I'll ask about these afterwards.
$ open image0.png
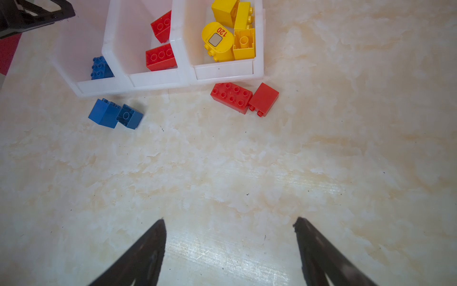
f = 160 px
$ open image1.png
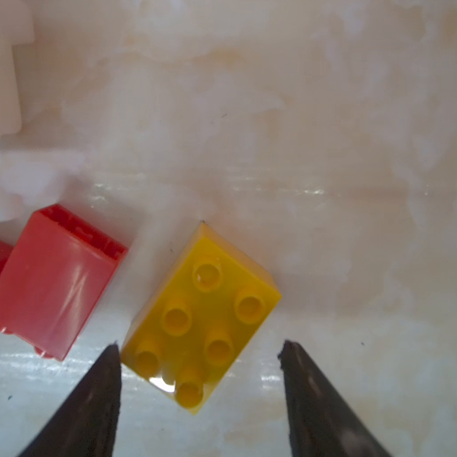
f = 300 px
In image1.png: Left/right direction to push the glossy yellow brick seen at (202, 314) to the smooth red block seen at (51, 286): left.
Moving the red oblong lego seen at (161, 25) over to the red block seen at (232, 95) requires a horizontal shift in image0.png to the right.
